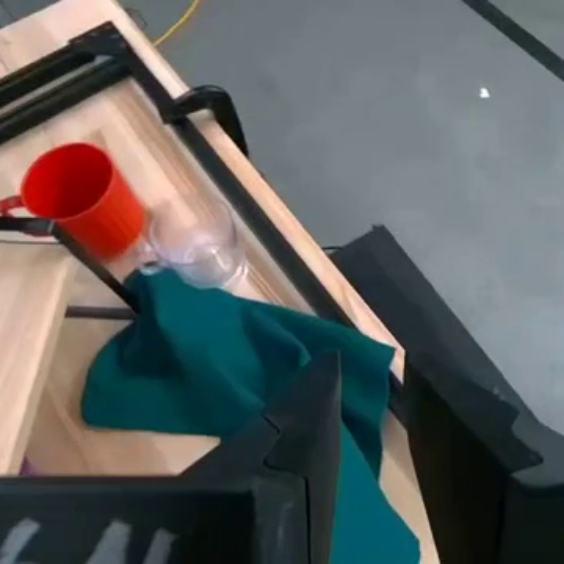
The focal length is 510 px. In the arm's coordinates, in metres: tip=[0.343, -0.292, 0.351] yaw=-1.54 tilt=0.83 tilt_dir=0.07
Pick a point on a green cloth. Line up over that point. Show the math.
Green cloth: pixel (188, 373)
Where the gripper would land: (361, 489)
Error right in the image ~ -0.149 m
Error up in the image ~ 0.099 m
Image right, in the arm's axes = (cos(yaw), sin(yaw)) = (cos(-1.54), sin(-1.54)) = (0.031, -1.000)
Image up, in the arm's axes = (-sin(yaw), cos(yaw)) = (1.000, 0.031)
Move = error right * image right + error up * image up = -0.149 * (0.031, -1.000) + 0.099 * (1.000, 0.031) = (0.094, 0.152) m
Goal = tip + move = (0.343, -0.292) + (0.094, 0.152) = (0.437, -0.140) m
Distance to move = sqrt(0.094**2 + 0.152**2) = 0.179 m
Lined up before the move (within 0.02 m)? 0.179 >= 0.02, so no
